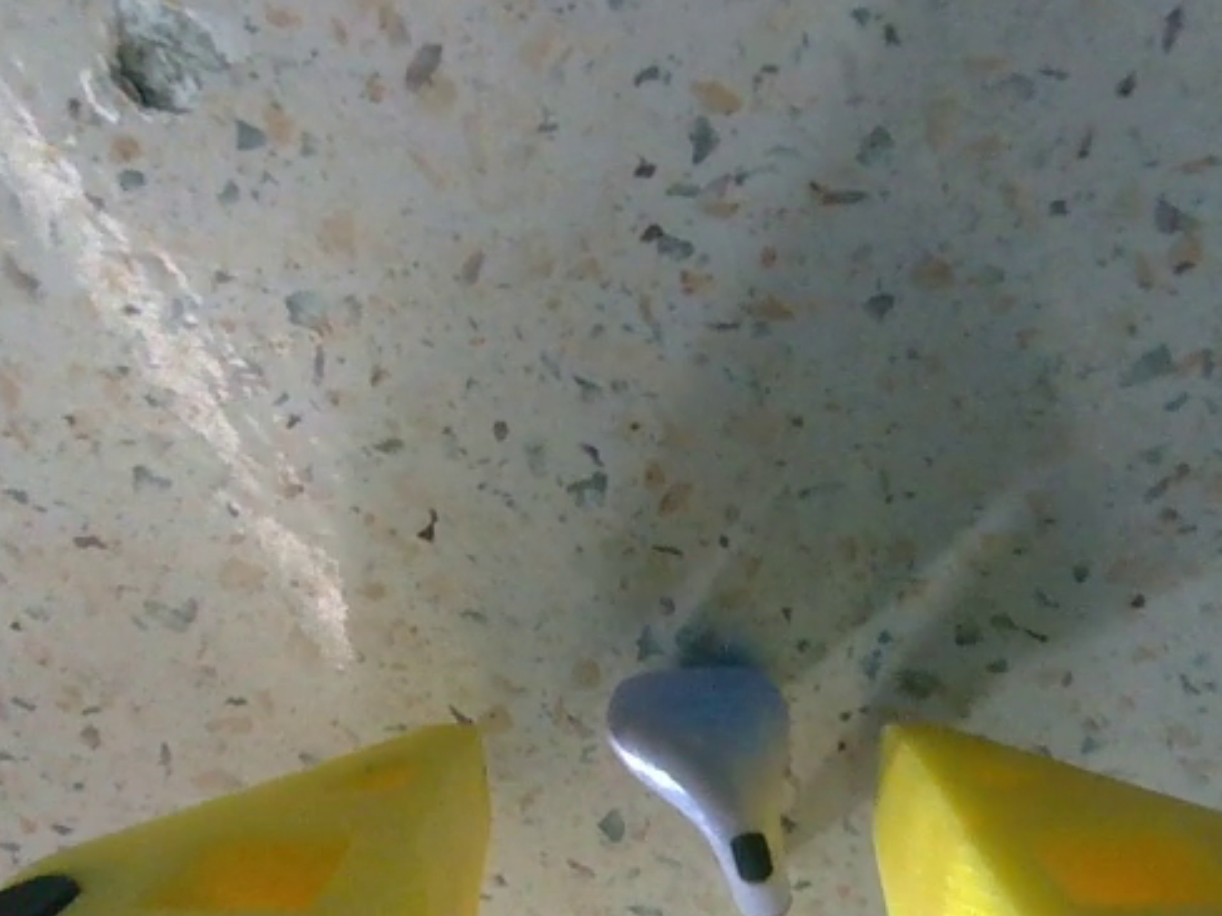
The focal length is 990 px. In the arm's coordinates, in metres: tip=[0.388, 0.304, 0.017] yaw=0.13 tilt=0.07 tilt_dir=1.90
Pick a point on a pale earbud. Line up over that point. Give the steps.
Pale earbud: pixel (701, 741)
Going straight down, the gripper lands at: (678, 769)
Error right in the image: about 0.002 m
Error up in the image: about 0.009 m
Image right, in the arm's axes = (cos(yaw), sin(yaw)) = (cos(0.13), sin(0.13)) = (0.992, 0.130)
Image up, in the arm's axes = (-sin(yaw), cos(yaw)) = (-0.130, 0.992)
Move = error right * image right + error up * image up = 0.002 * (0.992, 0.130) + 0.009 * (-0.130, 0.992) = (0.001, 0.009) m
New position = tip + move = (0.388, 0.304) + (0.001, 0.009) = (0.389, 0.313) m
Distance to move = sqrt(0.001^2 + 0.009^2) = 0.009 m
Lined up before moving (within 0.02 m)? 0.009 < 0.02, so yes
